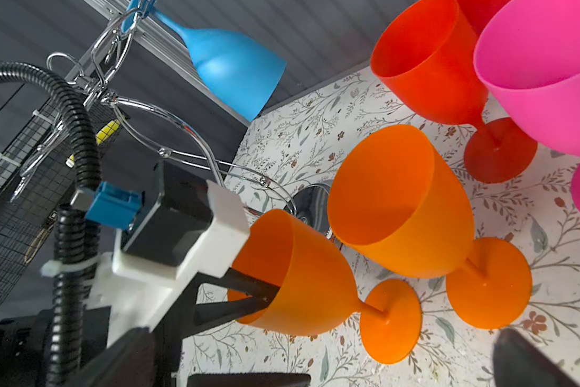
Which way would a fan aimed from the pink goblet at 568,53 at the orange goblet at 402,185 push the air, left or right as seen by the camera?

left

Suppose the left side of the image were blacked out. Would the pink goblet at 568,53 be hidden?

no

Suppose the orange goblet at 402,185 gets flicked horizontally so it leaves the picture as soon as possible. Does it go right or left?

right

